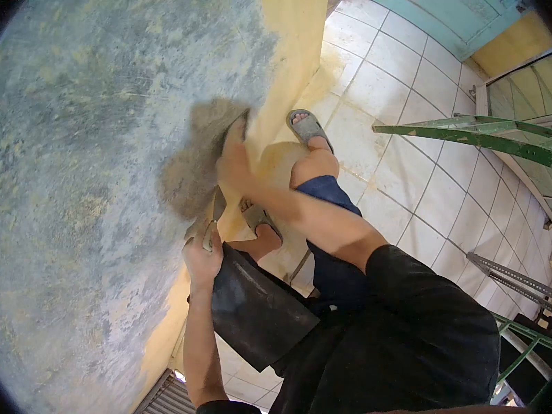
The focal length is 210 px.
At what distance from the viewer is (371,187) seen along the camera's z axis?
929 mm

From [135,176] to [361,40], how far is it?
4.155 feet

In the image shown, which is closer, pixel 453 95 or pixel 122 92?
pixel 122 92

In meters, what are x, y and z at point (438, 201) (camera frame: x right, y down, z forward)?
(0.870, -0.030, 0.893)

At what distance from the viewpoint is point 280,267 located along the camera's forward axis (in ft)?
3.35

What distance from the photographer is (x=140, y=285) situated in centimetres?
38.2

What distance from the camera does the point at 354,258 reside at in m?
0.35

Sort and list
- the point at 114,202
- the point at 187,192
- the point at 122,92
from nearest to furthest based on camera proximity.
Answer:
the point at 122,92 < the point at 114,202 < the point at 187,192

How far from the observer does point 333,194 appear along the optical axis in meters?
0.43

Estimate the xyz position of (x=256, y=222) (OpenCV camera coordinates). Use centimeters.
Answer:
(-8.4, 6.8, 91.4)

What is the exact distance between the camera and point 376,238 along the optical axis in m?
0.33

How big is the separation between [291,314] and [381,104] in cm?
99.8

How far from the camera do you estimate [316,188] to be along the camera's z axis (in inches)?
16.67

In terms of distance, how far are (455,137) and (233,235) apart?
37.44 inches

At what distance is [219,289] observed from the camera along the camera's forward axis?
1.491ft

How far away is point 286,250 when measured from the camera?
1007mm

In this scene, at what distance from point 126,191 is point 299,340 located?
1.430 feet

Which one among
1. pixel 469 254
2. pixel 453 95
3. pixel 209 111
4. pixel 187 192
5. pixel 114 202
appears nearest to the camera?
pixel 114 202

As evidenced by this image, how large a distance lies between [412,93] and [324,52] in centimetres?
52.1

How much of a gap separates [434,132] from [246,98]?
0.56m

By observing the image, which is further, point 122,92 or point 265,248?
point 265,248

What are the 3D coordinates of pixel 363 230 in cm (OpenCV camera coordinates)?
(14.8, 4.1, 33.8)

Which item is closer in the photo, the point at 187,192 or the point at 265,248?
the point at 187,192
